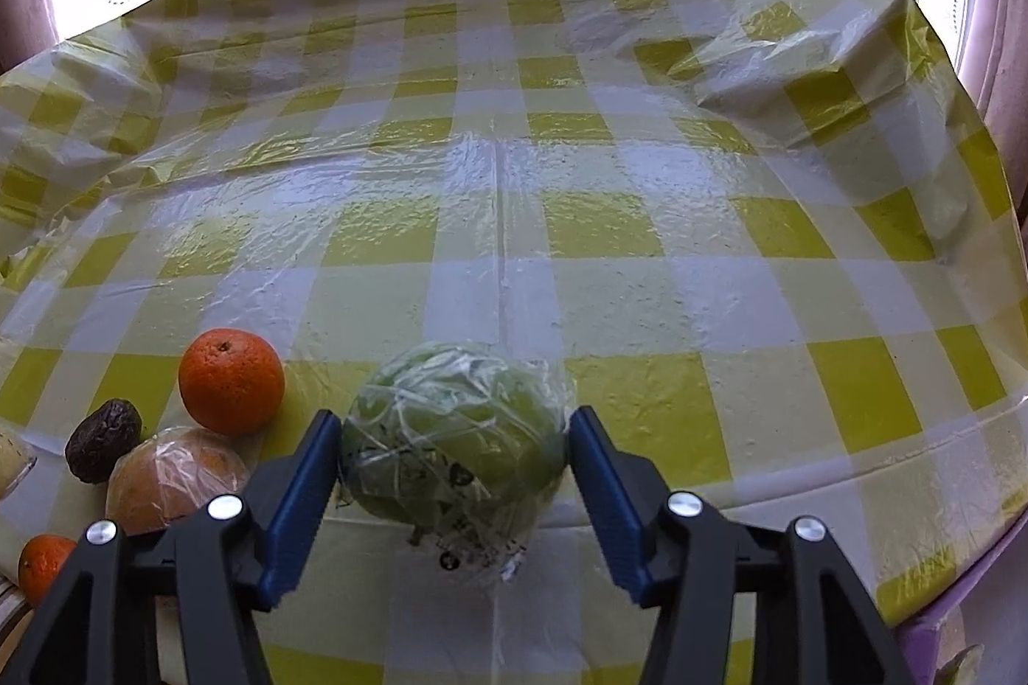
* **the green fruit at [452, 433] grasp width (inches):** 2.1
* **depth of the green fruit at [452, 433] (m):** 0.096
